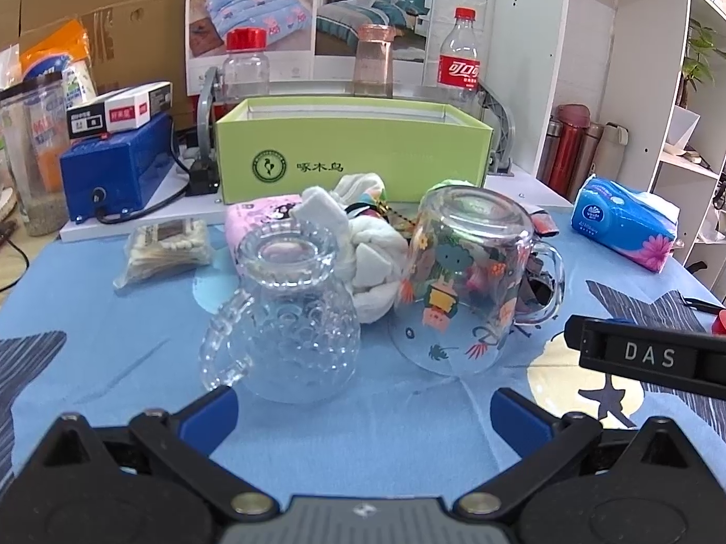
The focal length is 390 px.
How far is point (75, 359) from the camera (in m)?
0.21
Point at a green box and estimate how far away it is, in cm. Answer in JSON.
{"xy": [354, 155], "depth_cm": 36.3}
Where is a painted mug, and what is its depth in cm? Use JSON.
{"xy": [466, 288], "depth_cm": 20.6}
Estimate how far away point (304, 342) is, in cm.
19.8
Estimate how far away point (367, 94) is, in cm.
49.7
